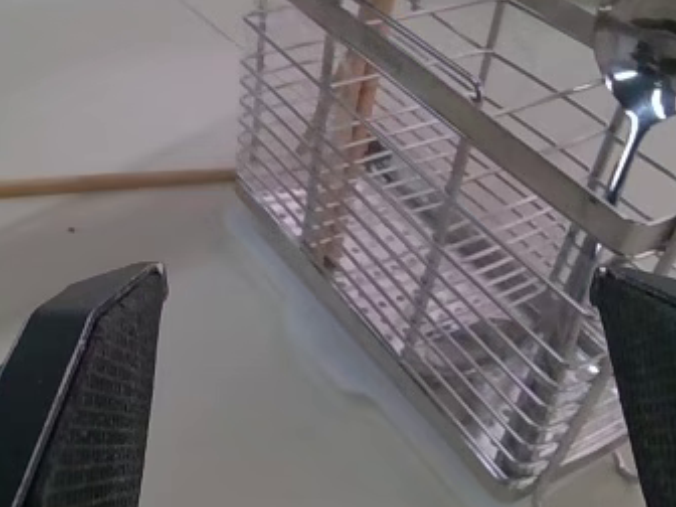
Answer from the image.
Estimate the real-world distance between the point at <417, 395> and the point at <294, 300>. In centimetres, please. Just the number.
7.4

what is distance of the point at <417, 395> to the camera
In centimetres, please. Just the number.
31.2

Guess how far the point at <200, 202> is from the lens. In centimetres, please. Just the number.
40.2

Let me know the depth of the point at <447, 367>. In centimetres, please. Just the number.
29.3

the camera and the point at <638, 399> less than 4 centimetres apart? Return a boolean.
false

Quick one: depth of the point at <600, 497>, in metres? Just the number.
0.305

